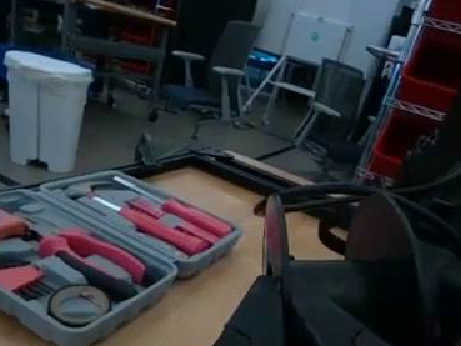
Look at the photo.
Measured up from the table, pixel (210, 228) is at two centimetres.
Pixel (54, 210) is two centimetres above the table.
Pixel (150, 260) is two centimetres above the table.
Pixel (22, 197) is two centimetres above the table.
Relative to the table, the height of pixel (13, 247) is two centimetres.
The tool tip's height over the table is sixteen centimetres.
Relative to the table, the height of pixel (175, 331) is zero centimetres.
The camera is twenty-two centimetres above the table.
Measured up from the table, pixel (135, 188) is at two centimetres.
